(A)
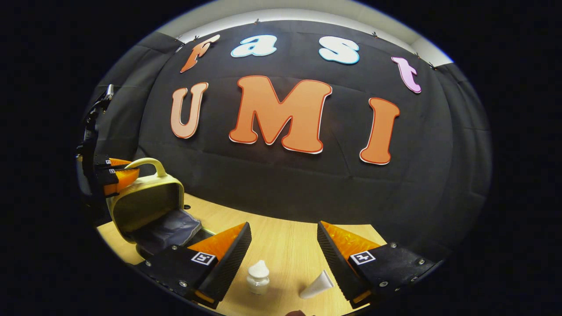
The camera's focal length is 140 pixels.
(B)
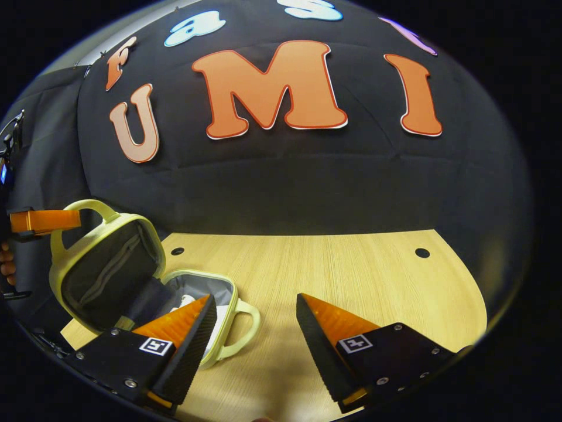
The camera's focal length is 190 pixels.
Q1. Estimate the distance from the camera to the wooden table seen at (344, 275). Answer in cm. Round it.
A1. Around 44 cm

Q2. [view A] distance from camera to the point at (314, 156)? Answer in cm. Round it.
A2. Around 49 cm

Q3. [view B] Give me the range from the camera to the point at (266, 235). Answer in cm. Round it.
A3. Around 64 cm

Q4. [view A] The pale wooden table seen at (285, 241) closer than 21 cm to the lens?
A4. No

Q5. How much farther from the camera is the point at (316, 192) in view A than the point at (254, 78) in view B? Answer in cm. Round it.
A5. 20 cm

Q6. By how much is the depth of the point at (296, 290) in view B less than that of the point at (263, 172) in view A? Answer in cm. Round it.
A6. 13 cm

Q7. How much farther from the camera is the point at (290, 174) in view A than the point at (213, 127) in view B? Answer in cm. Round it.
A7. 10 cm

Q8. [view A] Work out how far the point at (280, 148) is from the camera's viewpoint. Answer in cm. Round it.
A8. Around 50 cm

